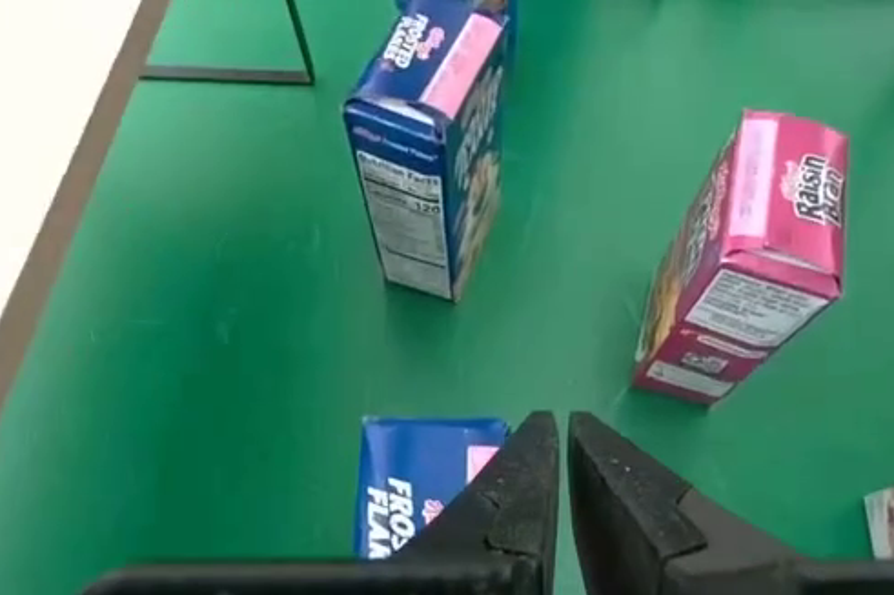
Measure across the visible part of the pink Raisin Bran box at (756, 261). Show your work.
Actual size ~ 12.9 cm
Opposite edges: (710, 405), (802, 119)
Size in the image = sqrt((802 - 710)**2 + (405 - 119)**2) = 300 px
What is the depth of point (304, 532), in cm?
25.5
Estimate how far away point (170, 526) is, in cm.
25.4
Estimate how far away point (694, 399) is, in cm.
28.3
